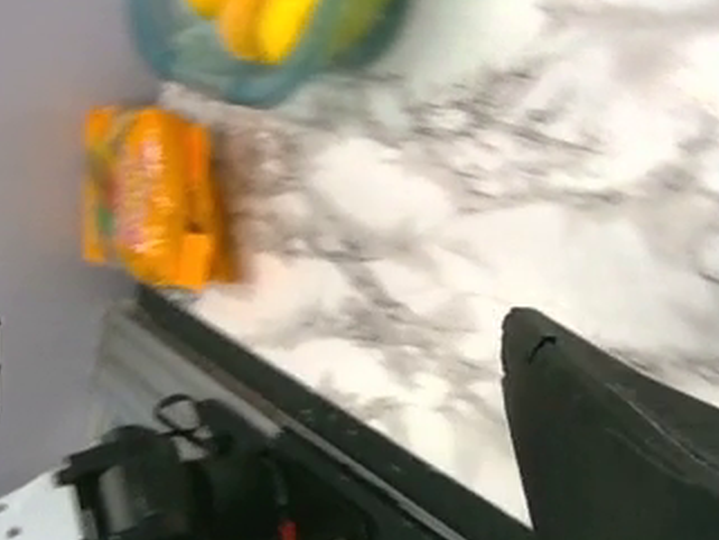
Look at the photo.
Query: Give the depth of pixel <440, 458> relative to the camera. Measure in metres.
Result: Around 0.506 m
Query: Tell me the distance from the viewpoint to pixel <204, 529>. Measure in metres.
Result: Around 0.540 m
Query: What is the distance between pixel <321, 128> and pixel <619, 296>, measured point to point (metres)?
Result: Around 0.246 m
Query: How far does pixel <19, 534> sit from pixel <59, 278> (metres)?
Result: Around 0.318 m
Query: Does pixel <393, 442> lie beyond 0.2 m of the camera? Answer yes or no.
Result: Yes
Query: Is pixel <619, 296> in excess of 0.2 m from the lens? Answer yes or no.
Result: Yes
